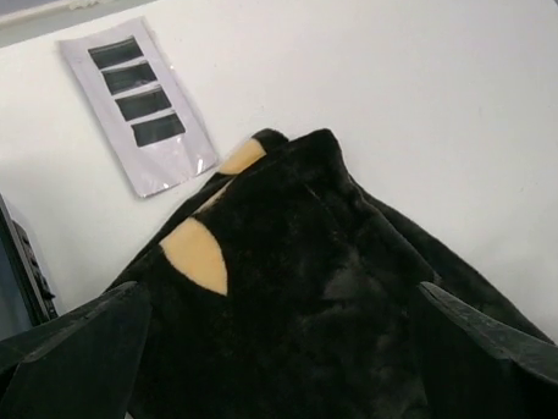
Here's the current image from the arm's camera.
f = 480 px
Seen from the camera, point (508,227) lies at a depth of 45.9 cm.
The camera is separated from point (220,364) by 34.4 cm.
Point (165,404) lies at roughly 32.6 cm from the camera.
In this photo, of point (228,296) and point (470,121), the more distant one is point (470,121).
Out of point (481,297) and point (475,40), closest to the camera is point (481,297).
